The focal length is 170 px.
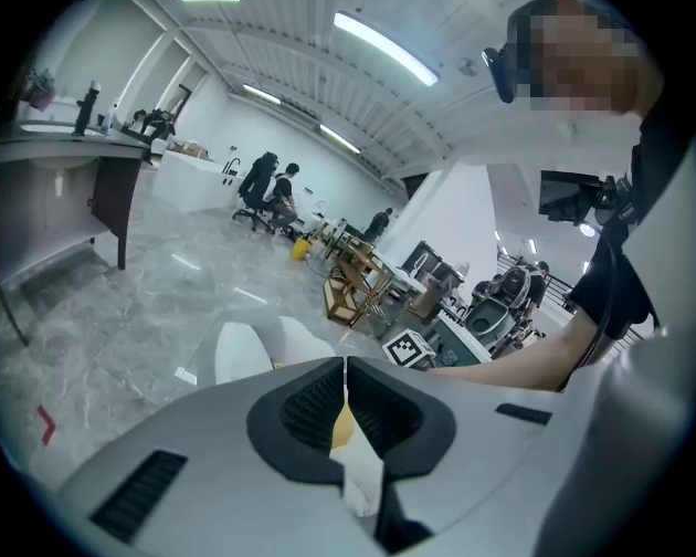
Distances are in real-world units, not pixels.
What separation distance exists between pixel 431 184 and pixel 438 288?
6.844ft

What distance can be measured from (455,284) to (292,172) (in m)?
3.801

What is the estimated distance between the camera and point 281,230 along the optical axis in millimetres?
3390

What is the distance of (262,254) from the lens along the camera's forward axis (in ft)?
6.769

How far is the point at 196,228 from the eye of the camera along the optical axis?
5.011ft

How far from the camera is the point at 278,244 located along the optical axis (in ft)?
8.999

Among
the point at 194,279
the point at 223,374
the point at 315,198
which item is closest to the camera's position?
the point at 223,374

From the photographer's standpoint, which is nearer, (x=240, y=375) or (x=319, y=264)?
(x=240, y=375)

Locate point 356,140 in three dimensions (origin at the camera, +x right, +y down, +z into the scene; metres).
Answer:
(0.234, -3.851, 3.837)

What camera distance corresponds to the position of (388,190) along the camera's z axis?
205.80 inches

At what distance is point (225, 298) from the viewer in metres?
1.110

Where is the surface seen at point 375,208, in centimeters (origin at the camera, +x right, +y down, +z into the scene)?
(94.3, -244.3, 546.3)

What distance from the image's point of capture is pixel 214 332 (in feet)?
2.750

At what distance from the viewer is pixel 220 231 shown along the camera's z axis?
72.50 inches

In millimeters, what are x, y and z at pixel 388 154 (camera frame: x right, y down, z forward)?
(1100, -3383, 3814)

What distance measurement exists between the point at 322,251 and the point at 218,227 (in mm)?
2390

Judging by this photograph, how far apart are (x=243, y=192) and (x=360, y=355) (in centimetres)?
304.8

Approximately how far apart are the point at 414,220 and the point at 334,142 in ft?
13.786

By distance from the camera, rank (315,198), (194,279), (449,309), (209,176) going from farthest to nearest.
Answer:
(315,198) > (449,309) > (209,176) > (194,279)

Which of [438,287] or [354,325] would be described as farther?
[438,287]

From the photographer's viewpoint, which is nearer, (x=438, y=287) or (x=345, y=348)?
(x=345, y=348)

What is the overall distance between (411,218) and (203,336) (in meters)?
2.809

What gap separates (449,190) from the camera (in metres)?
2.151
